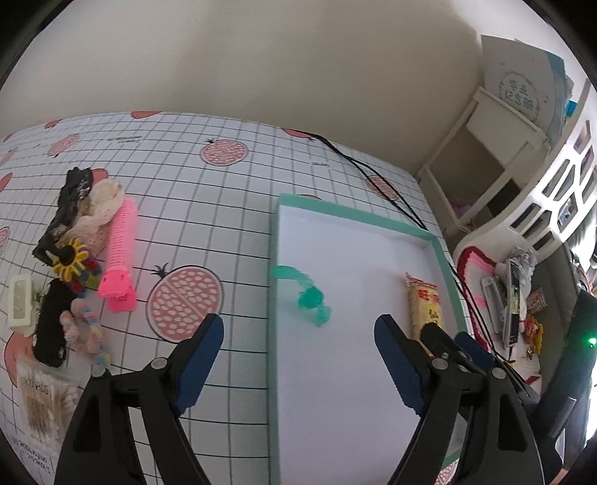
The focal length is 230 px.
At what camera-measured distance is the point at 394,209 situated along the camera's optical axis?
32.9cm

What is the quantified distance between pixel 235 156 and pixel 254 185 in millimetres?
62

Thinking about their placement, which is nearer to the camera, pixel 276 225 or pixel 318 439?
pixel 318 439

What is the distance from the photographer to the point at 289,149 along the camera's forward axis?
32.4 cm

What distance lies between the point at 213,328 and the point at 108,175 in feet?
0.85

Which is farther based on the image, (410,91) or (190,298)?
(410,91)

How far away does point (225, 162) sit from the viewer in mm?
266

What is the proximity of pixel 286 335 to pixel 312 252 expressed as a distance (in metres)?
0.09

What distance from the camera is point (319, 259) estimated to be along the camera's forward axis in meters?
0.23

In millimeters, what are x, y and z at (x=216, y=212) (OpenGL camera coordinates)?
(-83, 45, -221)

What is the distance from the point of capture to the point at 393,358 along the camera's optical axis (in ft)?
0.28

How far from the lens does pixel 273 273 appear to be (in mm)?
165

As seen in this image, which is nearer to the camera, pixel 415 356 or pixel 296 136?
pixel 415 356

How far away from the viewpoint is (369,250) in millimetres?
254

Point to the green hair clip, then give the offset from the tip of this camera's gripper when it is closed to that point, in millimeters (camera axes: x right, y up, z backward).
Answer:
[304, 293], offset (5, 9, -28)

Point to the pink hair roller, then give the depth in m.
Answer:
(119,254), 0.140 m

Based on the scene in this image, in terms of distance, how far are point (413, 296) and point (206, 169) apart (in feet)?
0.92

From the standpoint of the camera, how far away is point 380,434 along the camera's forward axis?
14.7 centimetres

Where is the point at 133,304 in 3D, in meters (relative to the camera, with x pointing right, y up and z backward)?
(-0.130, -0.038, -0.143)
